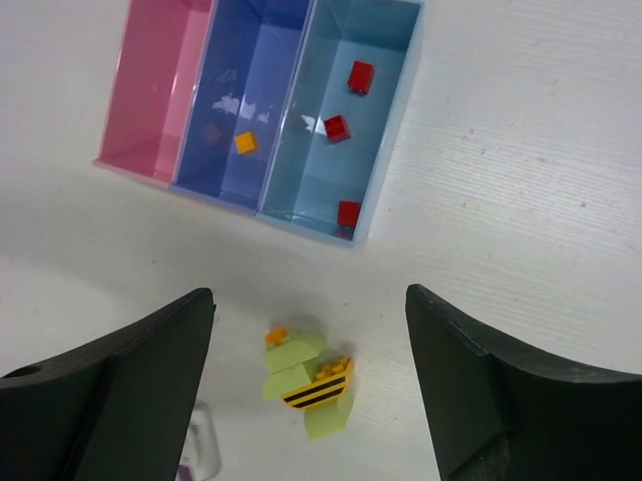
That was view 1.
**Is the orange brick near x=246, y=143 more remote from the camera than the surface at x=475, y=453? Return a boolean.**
True

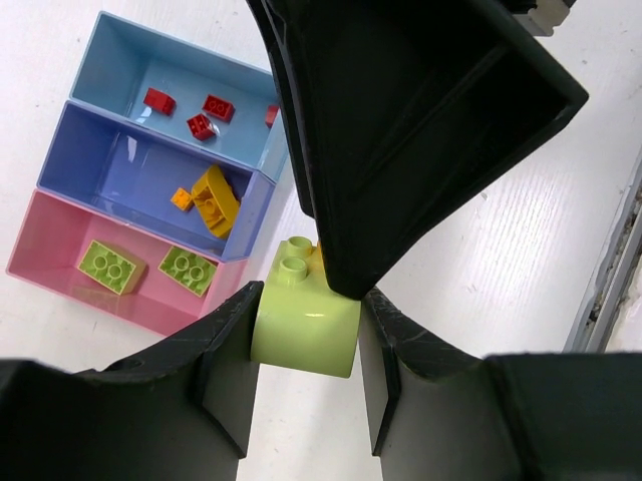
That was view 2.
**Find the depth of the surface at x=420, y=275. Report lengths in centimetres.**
Somewhere near 36.1 cm.

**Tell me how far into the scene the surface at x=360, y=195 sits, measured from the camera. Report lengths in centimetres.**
Estimated at 10.2 cm.

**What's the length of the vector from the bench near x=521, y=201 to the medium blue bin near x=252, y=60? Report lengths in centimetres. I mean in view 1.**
Looks like 25.9 cm.

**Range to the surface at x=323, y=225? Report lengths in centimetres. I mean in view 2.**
Roughly 10.6 cm from the viewpoint.

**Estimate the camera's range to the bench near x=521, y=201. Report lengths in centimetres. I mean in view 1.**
That's 31.1 cm.

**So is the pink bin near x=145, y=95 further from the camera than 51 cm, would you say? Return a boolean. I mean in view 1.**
False

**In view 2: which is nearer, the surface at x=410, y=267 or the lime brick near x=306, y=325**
Looks like the lime brick near x=306, y=325.

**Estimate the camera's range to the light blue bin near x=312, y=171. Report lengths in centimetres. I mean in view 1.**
Its depth is about 34.7 cm.

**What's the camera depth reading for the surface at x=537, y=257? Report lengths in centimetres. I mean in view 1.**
31.1 cm from the camera.

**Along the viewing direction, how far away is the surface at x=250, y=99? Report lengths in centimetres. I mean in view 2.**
It's roughly 36.3 cm from the lens.

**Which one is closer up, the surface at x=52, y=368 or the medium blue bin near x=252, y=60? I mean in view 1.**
The surface at x=52, y=368.

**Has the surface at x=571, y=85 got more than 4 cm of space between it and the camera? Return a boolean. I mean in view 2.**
True

